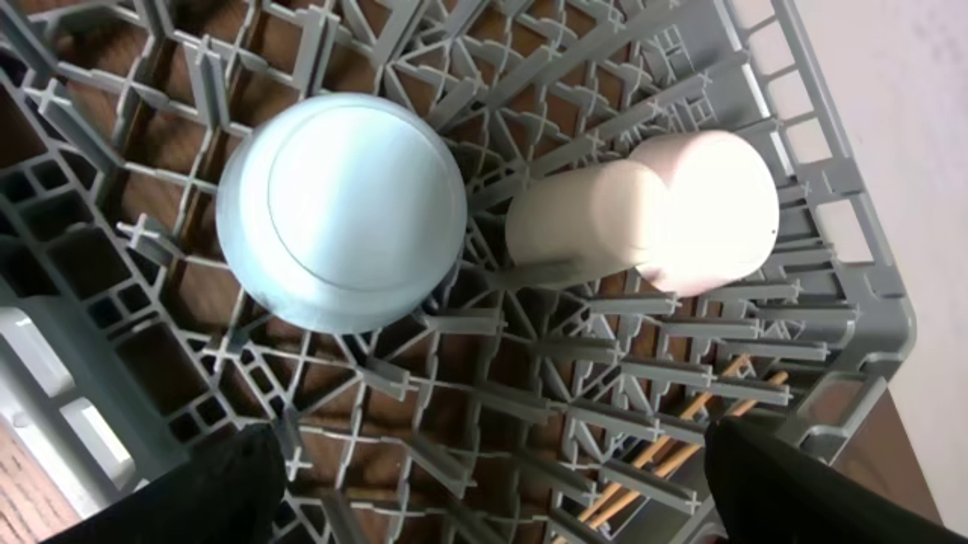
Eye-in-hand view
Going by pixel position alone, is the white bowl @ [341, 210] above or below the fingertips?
above
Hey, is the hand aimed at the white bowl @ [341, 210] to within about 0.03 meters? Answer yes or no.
no
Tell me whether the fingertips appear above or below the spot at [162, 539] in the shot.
above
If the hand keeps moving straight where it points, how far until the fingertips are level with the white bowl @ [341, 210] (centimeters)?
approx. 12.4 centimeters
